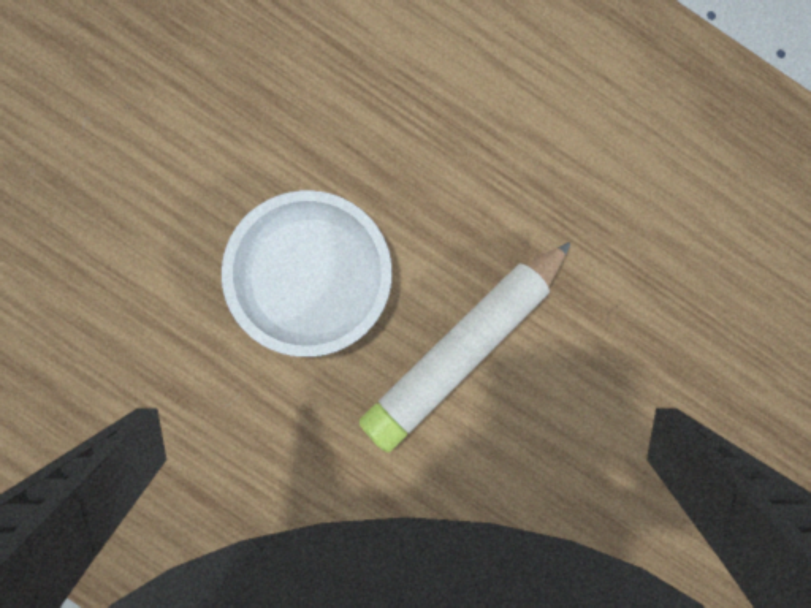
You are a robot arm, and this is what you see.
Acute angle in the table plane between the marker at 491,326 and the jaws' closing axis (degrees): 44
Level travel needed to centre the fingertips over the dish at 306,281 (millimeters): 55
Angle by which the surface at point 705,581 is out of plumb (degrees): 90
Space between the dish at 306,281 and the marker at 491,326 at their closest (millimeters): 21
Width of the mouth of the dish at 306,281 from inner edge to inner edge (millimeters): 52
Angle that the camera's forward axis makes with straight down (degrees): 7
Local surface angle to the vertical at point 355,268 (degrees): 90
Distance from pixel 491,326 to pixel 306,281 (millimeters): 70
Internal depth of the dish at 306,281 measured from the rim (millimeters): 10
